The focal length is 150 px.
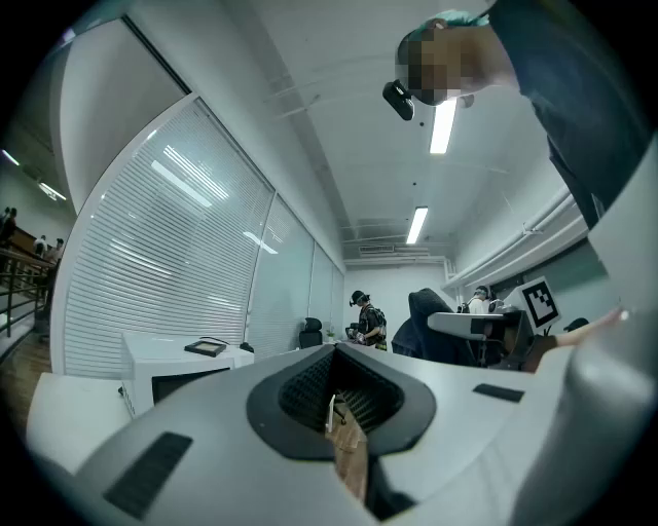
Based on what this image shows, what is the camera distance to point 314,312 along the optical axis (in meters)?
2.163

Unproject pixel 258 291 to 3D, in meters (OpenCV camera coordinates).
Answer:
(-0.601, 0.230, 1.203)

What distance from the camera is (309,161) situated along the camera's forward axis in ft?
7.035

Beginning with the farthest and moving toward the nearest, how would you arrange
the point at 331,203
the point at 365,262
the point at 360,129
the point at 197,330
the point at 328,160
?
the point at 365,262 → the point at 331,203 → the point at 328,160 → the point at 360,129 → the point at 197,330

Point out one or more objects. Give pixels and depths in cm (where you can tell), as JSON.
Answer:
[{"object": "white microwave", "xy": [165, 378]}, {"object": "dark cloth", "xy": [421, 321], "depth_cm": 18.9}, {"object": "person", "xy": [367, 318]}]

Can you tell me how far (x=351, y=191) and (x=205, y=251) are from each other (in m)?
2.401

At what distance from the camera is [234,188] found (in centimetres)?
100.2

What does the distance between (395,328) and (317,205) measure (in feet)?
9.728

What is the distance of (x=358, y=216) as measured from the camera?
3.094 m

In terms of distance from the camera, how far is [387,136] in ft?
5.209

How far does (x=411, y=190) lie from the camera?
7.614 feet

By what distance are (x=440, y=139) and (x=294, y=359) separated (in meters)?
1.946

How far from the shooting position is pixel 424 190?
2.263 meters

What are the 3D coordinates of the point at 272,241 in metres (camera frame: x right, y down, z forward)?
(-0.560, -0.209, 1.429)

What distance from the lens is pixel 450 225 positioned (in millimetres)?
2889

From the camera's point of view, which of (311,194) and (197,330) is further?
(311,194)

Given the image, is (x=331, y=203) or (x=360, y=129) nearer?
(x=360, y=129)

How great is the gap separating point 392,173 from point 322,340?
262.2cm
